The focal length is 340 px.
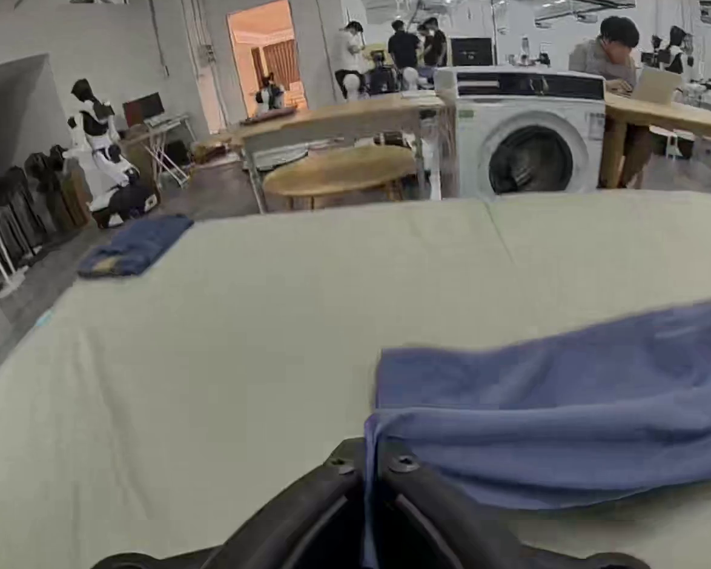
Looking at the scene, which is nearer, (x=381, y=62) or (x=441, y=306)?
(x=441, y=306)

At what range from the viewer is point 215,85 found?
5.06 meters

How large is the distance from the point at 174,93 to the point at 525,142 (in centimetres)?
565.2

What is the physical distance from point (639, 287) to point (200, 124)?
6.03 meters

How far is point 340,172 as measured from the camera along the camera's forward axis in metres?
1.51

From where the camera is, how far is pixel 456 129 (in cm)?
108.2

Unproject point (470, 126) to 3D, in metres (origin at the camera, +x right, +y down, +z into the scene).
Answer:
(0.390, -0.543, 1.061)

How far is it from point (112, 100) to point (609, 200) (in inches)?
218.95

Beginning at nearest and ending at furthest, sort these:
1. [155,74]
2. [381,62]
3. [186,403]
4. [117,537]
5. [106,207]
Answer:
[117,537] → [186,403] → [381,62] → [106,207] → [155,74]

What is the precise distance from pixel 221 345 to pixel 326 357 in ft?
0.50

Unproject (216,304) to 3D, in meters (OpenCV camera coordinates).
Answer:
(-0.223, 0.032, 0.526)

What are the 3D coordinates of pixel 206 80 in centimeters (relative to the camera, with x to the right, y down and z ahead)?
(-250.1, -340.0, 477.8)

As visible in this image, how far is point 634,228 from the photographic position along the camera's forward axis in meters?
0.55

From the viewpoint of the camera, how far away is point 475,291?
18.41 inches

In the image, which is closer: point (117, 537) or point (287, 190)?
point (117, 537)

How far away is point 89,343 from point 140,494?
34.0 centimetres

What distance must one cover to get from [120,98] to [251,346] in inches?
213.71

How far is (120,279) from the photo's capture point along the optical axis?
2.122 feet

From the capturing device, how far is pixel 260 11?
453.7cm

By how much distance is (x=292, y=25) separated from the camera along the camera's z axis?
4665 millimetres

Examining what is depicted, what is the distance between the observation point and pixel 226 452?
0.30 meters

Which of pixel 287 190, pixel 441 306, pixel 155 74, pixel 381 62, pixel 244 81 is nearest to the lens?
pixel 441 306
